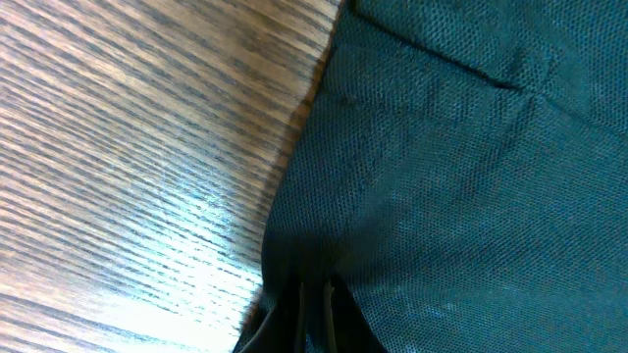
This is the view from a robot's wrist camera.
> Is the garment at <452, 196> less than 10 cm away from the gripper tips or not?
yes
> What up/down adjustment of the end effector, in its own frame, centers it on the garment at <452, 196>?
2.6 cm up
